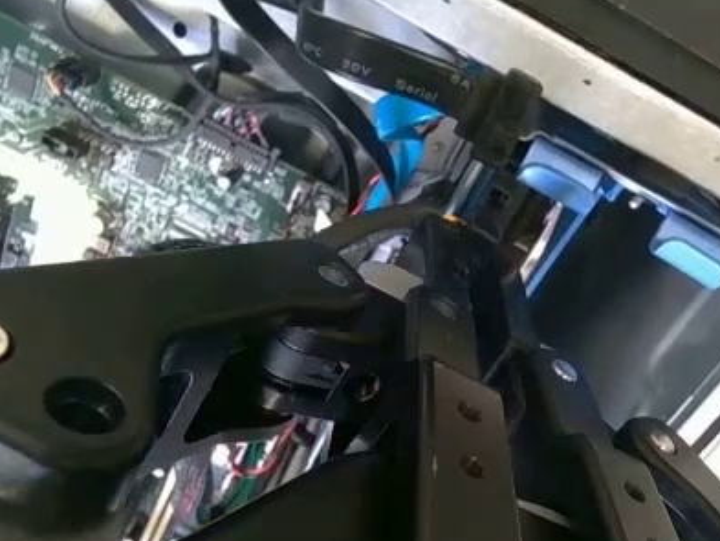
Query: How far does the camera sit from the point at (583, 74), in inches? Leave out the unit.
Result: 5.0
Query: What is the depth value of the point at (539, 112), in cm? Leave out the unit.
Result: 14.6
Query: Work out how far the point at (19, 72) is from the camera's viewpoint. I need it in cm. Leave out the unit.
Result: 31.6
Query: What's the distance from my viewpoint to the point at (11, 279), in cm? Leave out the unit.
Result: 8.6
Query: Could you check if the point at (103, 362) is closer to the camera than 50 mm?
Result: no
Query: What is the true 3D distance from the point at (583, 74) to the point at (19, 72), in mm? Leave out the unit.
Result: 265
